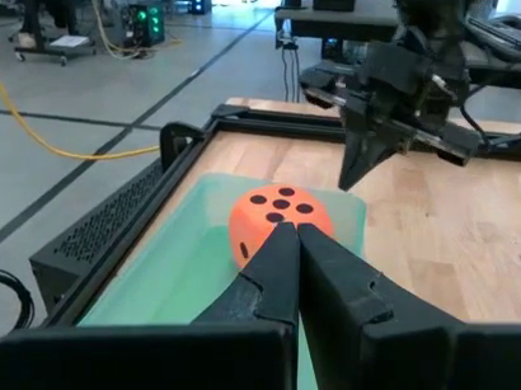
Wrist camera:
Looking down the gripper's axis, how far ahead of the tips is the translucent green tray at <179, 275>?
Still 0.255 meters.
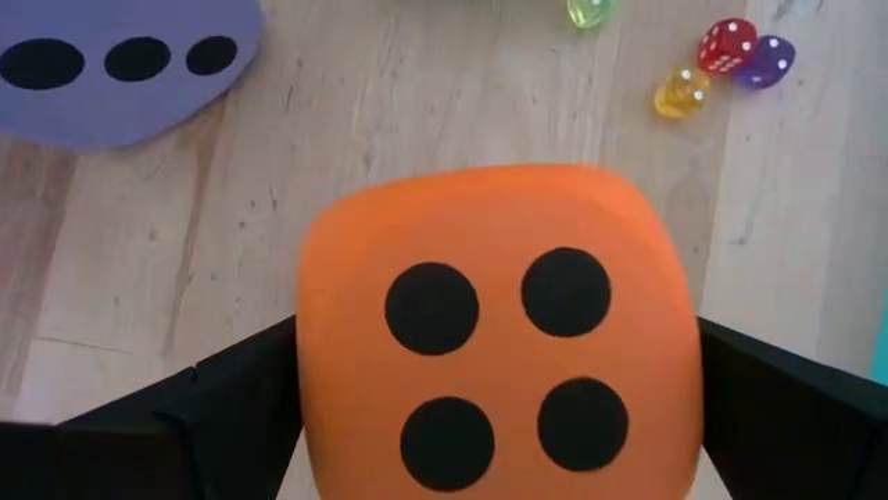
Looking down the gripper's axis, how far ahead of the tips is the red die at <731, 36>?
Still 0.083 meters.
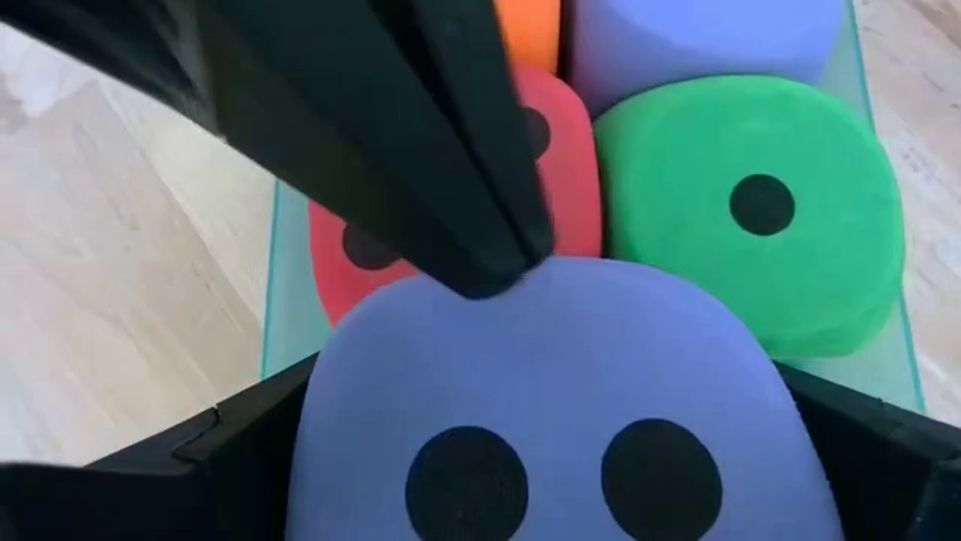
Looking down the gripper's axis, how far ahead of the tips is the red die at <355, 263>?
Still 0.017 meters.
